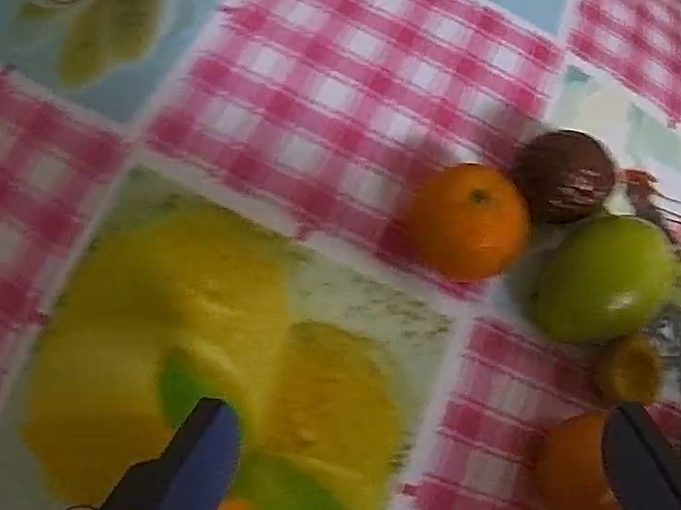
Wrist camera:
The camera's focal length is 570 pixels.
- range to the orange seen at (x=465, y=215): 6.5 in
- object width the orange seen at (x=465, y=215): 1.4 in
